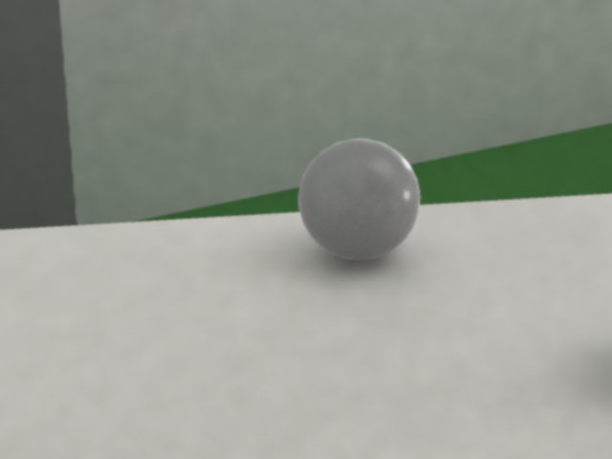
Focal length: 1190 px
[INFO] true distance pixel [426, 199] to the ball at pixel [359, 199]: 3986 millimetres
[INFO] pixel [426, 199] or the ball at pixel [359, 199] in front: the ball at pixel [359, 199]
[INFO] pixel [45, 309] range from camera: 386 millimetres
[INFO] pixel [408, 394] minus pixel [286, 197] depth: -4031 millimetres
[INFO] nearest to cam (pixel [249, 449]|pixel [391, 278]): pixel [249, 449]
